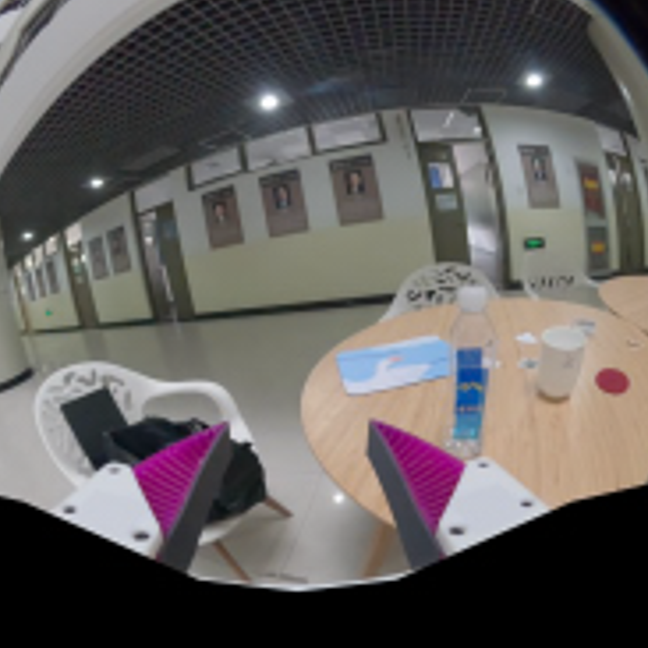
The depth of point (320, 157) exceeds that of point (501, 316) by 3.0 m.
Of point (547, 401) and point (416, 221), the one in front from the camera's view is point (547, 401).
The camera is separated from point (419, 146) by 3.6 m.
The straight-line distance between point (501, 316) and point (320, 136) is 3.9 m.
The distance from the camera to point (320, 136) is 3.7 m.
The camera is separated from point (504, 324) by 0.7 m.
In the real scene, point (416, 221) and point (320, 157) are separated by 1.6 m, point to point.
